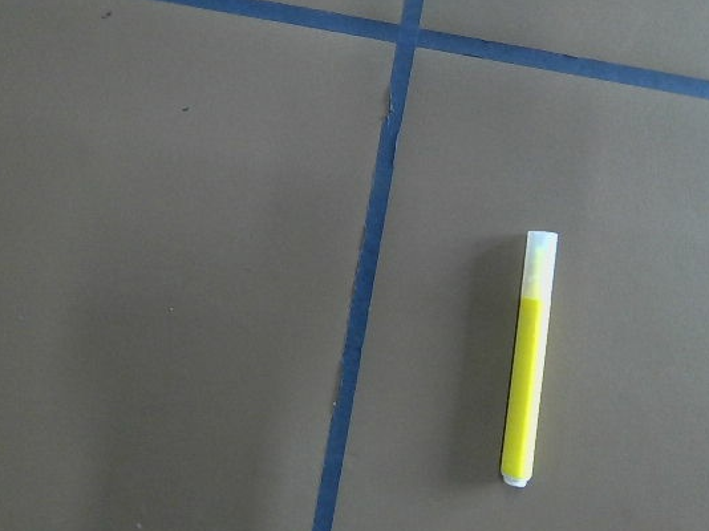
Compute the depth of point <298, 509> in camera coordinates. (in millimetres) 330 millimeters
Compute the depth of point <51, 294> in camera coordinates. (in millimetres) 330 millimeters
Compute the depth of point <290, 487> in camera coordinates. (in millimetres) 330 millimeters
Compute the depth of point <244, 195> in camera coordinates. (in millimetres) 330 millimeters
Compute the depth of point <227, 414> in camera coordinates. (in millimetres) 330 millimeters
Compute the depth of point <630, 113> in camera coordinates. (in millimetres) 329 millimeters
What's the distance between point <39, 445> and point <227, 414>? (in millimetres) 99 millimeters
